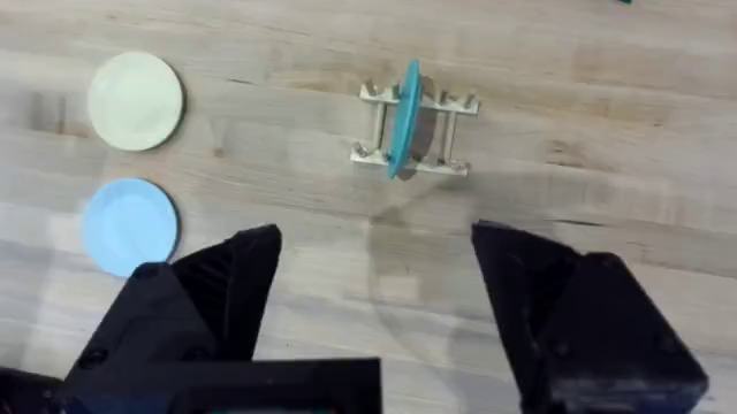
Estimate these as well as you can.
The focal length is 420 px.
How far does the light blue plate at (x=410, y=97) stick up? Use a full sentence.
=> The light blue plate at (x=410, y=97) rises 116 mm from the table.
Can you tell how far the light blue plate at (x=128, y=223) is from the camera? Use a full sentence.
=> From the lens, the light blue plate at (x=128, y=223) is about 489 mm away.
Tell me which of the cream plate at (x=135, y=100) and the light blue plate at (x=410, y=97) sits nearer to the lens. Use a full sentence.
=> Comparing how far the cream plate at (x=135, y=100) and the light blue plate at (x=410, y=97) are from the camera, the nearer is the light blue plate.
